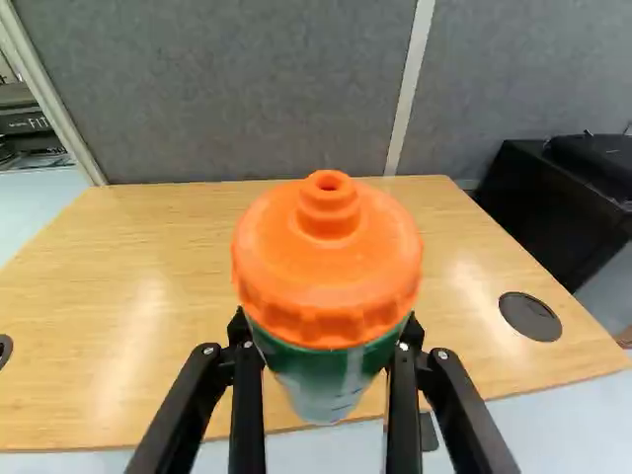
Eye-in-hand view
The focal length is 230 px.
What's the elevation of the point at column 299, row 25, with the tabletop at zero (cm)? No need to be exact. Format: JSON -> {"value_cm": 34}
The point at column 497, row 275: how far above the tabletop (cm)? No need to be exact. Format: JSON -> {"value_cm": 0}
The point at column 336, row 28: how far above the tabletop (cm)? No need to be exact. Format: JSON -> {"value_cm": 34}
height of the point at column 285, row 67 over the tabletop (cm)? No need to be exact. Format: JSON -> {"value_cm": 27}
